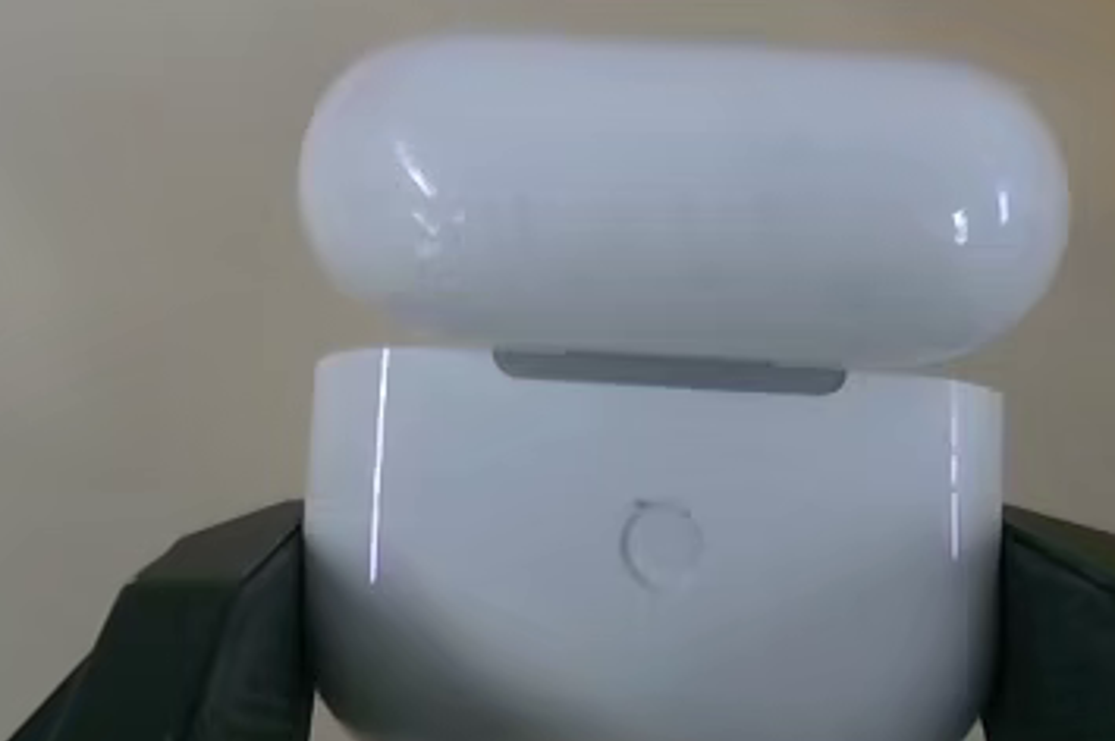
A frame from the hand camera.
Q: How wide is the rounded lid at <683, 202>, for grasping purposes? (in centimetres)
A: approx. 2.1 cm
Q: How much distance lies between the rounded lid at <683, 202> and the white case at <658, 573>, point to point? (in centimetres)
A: approx. 2.5 cm
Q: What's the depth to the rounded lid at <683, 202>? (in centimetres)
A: approx. 7.8 cm
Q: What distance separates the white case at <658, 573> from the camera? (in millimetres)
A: approx. 85 mm
